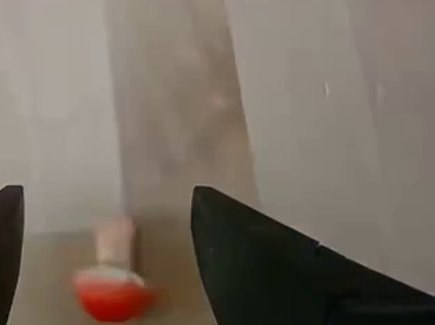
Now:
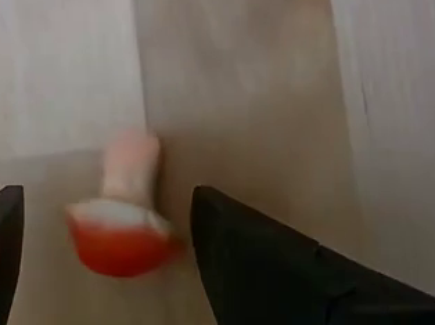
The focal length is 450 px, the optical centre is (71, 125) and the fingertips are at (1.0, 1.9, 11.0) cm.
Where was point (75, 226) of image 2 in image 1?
[79, 285]
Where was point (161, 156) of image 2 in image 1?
[137, 237]
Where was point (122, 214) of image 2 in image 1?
[113, 274]
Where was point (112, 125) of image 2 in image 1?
[102, 213]
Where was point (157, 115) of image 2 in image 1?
[133, 206]
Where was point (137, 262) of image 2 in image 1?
[125, 310]
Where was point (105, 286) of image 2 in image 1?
out of view
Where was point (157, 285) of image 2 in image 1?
out of view
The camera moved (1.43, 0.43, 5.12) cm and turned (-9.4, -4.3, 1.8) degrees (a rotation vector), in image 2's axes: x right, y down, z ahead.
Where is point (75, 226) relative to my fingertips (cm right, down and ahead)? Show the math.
Same point in image 1: (79, 285)
Lens distortion: small
Corrected for the turn = (79, 285) rotated by (9.4, 4.3, -1.8) degrees = (116, 205)
Disparity in x = 116 - 75 = 41 px
Pixels from centre = 116 - 71 = 45 px
Depth = (focal length · move right - pixels from centre · move ahead) / disparity = (450 · 1.43 - 45 · 5.12) / 41 = (643.5 - 230.4) / 41 = 413.1 / 41 = 10.1 cm
Right of the camera = (x - centre x) · depth / focal length = (75 - 71) · 10.1 / 450 = 0.1 cm
Down from the camera = (y - centre y) · depth / focal length = (226 - 125) · 10.1 / 450 = 2.3 cm
From the fingertips = (right, down, depth) - fingertips = (0.1, 2.3, 10.1) - (1.0, 1.9, 11.0) = (-0.9, 0.4, -0.9) cm
Between the fingers? yes
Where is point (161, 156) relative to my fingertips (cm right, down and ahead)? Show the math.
Same point in image 1: (137, 237)
Lens distortion: small
Corrected for the turn = (137, 237) rotated by (9.4, 4.3, -1.8) degrees = (172, 159)
Disparity in x = 172 - 161 = 11 px
Pixels from centre = 172 - 71 = 101 px
Depth = (focal length · move right - pixels from centre · move ahead) / disparity = (450 · 1.43 - 101 · 5.12) / 11 = (643.5 - 517.12) / 11 = 126.38 / 11 = 11.5 cm
Right of the camera = (x - centre x) · depth / focal length = (161 - 71) · 11.5 / 450 = 2.3 cm
Down from the camera = (y - centre y) · depth / focal length = (156 - 125) · 11.5 / 450 = 0.8 cm
From the fingertips = (right, down, depth) - fingertips = (2.3, 0.8, 11.5) - (1.0, 1.9, 11.0) = (1.3, -1.1, 0.5) cm
Between the fingers? maybe
